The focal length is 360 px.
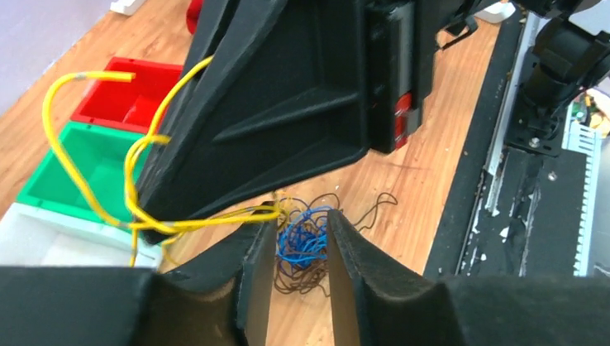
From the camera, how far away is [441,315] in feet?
0.12

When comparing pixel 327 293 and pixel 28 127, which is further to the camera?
pixel 28 127

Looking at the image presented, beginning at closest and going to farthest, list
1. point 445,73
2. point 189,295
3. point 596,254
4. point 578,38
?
point 189,295
point 578,38
point 596,254
point 445,73

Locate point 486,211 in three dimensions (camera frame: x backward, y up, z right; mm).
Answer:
(-456, -49, 231)

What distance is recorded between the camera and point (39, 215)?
40.9 centimetres

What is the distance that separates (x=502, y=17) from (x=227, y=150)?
25.61 inches

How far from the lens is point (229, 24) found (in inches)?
4.27

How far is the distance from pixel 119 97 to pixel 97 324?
589 mm

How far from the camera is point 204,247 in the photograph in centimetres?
45.8

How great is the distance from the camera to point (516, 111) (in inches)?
20.12

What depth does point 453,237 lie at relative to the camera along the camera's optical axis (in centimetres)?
44.5

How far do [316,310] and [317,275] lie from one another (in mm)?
40

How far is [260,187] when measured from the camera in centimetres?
11.9

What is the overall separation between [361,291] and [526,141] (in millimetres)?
518

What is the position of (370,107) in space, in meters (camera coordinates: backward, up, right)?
(-0.124, 0.023, 0.023)

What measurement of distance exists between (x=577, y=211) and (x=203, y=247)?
18.61 inches

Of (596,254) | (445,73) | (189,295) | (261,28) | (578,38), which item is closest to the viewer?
(189,295)

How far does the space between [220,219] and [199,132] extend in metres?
0.03

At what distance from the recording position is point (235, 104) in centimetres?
10.5

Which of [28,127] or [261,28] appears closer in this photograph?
[261,28]

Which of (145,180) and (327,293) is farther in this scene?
(327,293)

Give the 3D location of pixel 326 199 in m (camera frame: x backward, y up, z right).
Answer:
(-0.478, -0.035, 0.028)

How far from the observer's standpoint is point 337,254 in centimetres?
9.9
